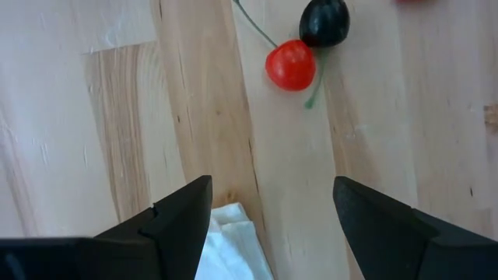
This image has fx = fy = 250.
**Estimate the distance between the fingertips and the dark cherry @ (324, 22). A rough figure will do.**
8 cm

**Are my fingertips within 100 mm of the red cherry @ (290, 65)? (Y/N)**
Y

